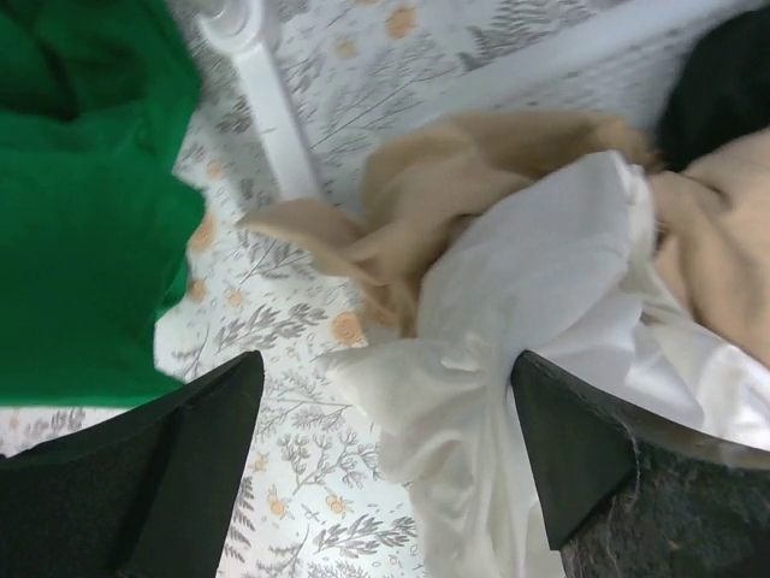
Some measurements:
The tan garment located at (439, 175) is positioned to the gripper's right.
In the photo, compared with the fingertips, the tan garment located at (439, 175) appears higher.
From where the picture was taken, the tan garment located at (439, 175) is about 0.222 metres away.
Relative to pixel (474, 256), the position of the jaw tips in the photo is lower.
